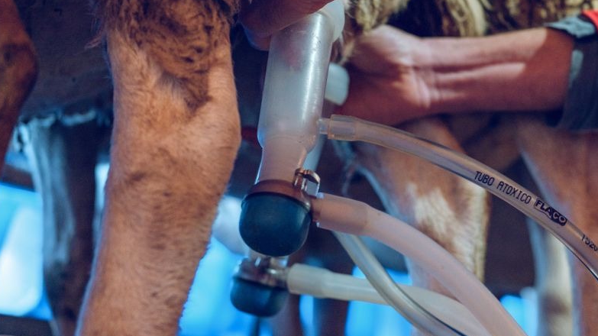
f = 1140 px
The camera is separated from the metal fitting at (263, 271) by 83.4 cm.
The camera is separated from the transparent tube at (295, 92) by 71.2 cm.
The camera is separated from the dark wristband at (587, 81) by 89.4 cm.
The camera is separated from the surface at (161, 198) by 68.5 cm.
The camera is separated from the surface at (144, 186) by 68.5 cm.
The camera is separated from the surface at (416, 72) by 94.0 cm.
